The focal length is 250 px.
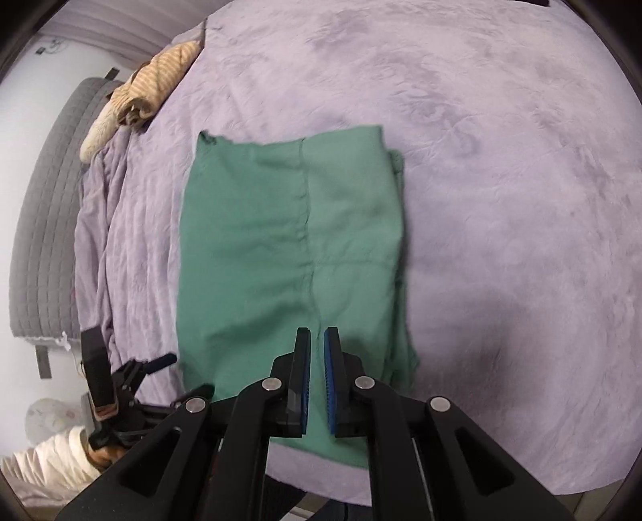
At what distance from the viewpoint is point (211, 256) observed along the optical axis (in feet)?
0.74

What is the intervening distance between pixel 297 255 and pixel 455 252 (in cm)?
12.4

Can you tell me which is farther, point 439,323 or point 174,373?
point 174,373

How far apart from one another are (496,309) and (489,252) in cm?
4.4

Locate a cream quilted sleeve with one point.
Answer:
(51,465)

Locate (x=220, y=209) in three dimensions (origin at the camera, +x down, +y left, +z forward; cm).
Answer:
(-6.4, 9.3, 22.5)

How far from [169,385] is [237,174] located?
31.8cm

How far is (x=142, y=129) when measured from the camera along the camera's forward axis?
602 millimetres

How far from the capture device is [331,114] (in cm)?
24.9

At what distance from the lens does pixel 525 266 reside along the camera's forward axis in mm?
143

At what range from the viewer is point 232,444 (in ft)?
0.16

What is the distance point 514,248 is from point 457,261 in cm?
5.1

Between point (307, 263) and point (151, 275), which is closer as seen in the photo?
point (307, 263)

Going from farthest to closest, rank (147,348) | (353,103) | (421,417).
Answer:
(147,348) > (353,103) > (421,417)

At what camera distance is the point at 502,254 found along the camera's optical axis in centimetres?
15.4

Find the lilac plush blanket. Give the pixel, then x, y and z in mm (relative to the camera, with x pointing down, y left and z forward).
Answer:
[501, 200], at (-61, -153, 157)

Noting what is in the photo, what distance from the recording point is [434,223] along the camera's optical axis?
18.5cm

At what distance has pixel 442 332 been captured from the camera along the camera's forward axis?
0.17 m

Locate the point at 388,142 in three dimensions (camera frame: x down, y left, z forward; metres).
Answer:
(-0.131, -0.071, 0.213)
